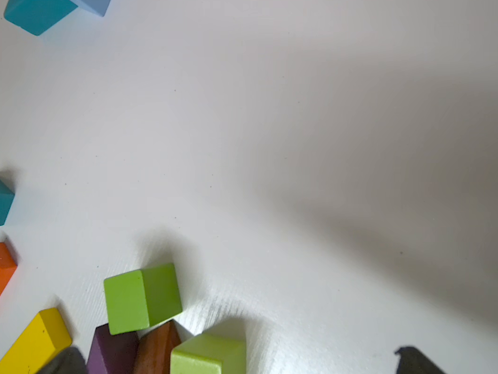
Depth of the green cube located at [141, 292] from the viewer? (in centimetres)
17.1 cm.
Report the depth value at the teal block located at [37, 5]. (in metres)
0.247 m.
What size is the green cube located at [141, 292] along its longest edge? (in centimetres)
4.1 cm.
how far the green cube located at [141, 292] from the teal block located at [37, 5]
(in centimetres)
22.5 cm.
